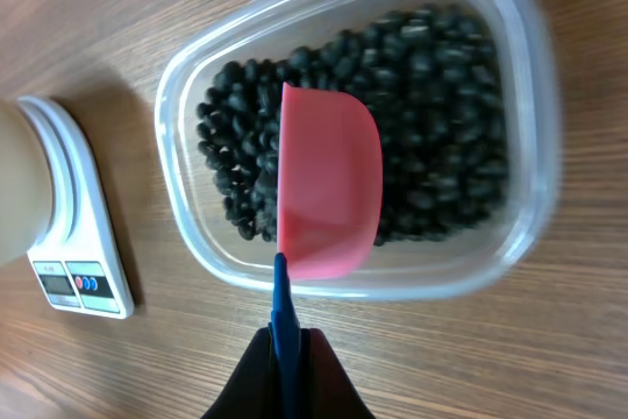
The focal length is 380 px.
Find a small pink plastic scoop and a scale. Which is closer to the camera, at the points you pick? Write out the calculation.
Small pink plastic scoop: pixel (330, 172), depth ~ 11.8 cm
Scale: pixel (75, 257), depth ~ 36.3 cm
Depths: 11.8 < 36.3
Answer: small pink plastic scoop
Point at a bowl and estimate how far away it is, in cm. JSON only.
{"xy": [234, 257], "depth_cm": 18.8}
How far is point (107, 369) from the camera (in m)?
0.430
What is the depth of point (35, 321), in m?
0.510
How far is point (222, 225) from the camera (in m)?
0.198
